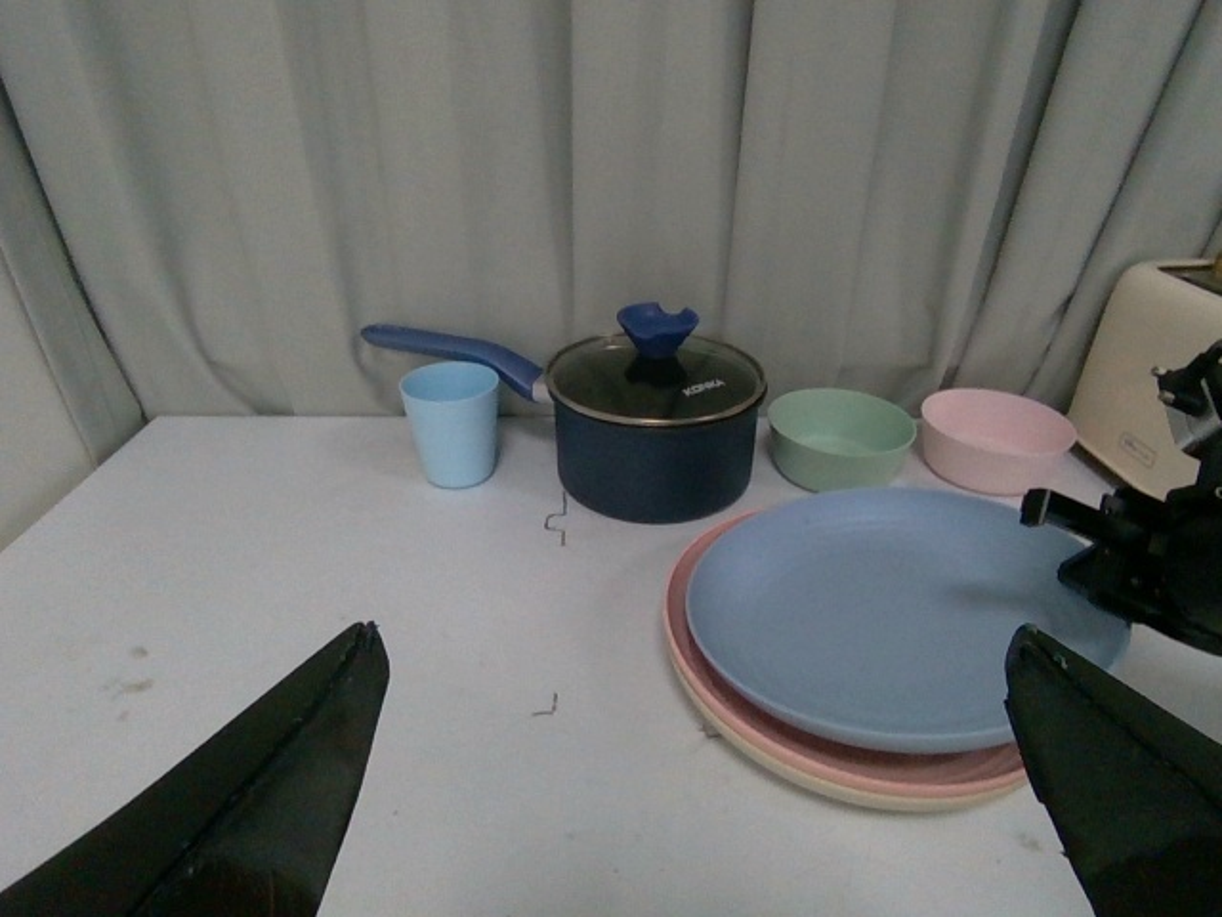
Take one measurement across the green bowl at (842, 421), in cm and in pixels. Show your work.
True size ≈ 11.1 cm
Opposite edges: (772, 439), (913, 439)
Size in pixels = 913 - 772 = 141 px
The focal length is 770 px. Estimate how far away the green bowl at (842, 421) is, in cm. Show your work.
Distance = focal length × true size / size in pixels = 770 × 11.1 / 141 = 60.6 cm
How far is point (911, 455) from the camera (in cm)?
66.2
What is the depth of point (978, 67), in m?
0.547
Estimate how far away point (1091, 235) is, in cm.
61.6
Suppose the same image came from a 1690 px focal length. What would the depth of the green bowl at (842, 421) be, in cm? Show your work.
Distance = focal length × true size / size in pixels = 1690 × 11.1 / 141 = 133.0 cm
